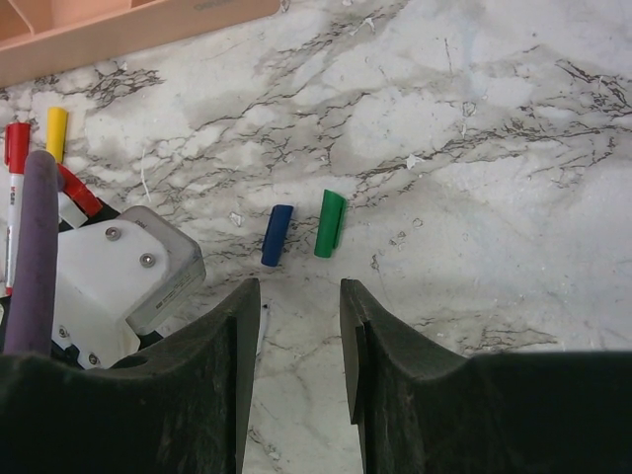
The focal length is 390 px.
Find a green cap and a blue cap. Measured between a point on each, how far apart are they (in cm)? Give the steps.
Green cap: at (334, 204), depth ≈ 23.9 cm
Blue cap: at (281, 212), depth ≈ 24.8 cm
Gap across the image ≈ 3.3 cm
Depth gap = 24.8 − 23.9 = 0.9 cm
Total distance = √(gap across the image² + depth gap²) = √(3.3² + 0.9²) = 3.4 cm
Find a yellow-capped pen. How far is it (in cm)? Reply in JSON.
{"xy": [57, 116], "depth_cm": 29.6}
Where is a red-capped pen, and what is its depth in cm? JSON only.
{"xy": [16, 132], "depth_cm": 30.8}
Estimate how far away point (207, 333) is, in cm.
9.1
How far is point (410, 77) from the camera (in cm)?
23.3
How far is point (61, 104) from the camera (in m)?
0.31
